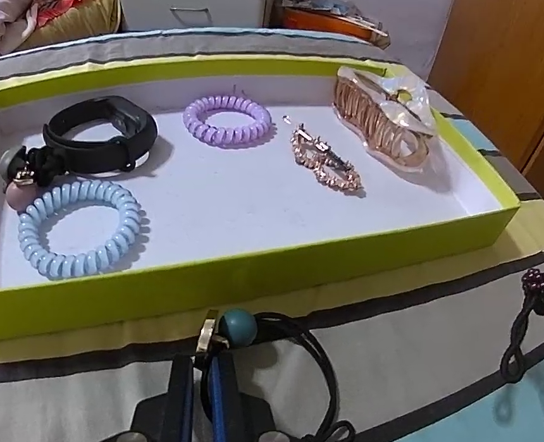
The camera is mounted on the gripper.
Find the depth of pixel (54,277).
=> I'd say 5.3 inches.
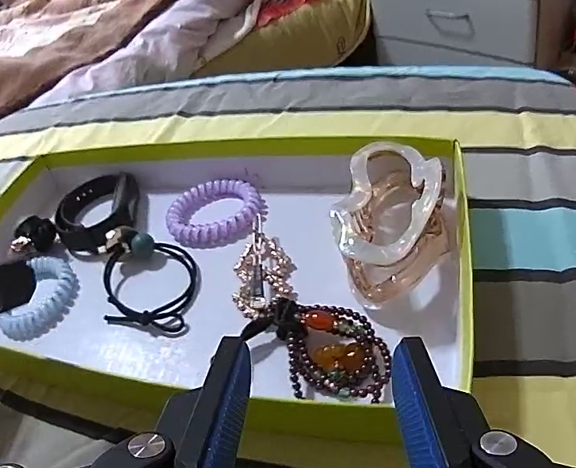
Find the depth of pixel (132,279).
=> I'd say 9.7 inches.
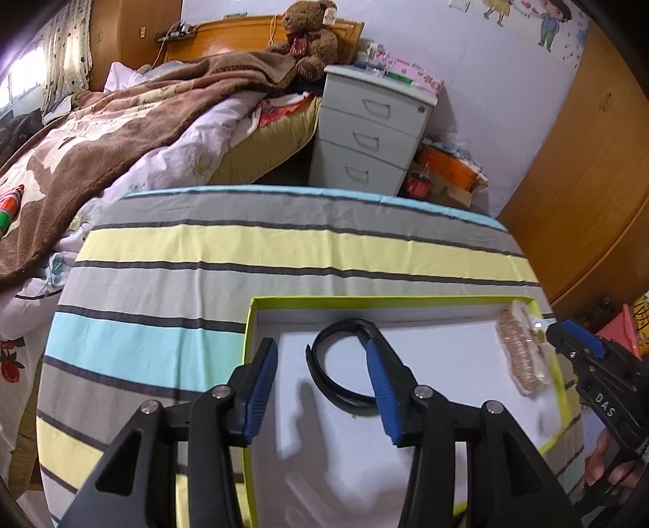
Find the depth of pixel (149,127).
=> I'd say 18.3 inches.
